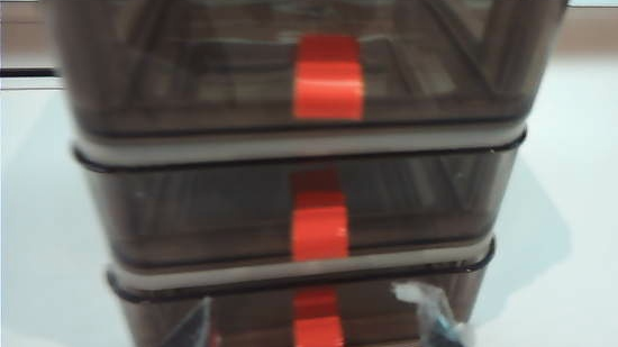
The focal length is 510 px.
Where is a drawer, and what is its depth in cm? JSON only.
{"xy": [297, 73], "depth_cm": 12.1}
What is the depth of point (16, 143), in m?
0.300
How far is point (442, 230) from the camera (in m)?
0.173
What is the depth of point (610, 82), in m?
0.411
